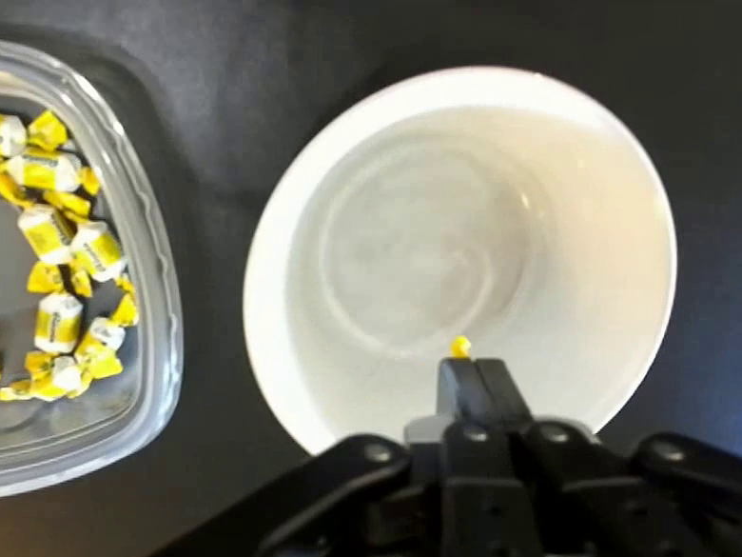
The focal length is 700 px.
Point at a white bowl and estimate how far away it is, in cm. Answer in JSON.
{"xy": [465, 217], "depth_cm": 31.2}
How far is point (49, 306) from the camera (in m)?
0.304
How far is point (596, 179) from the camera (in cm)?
26.1
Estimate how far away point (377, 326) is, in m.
0.329
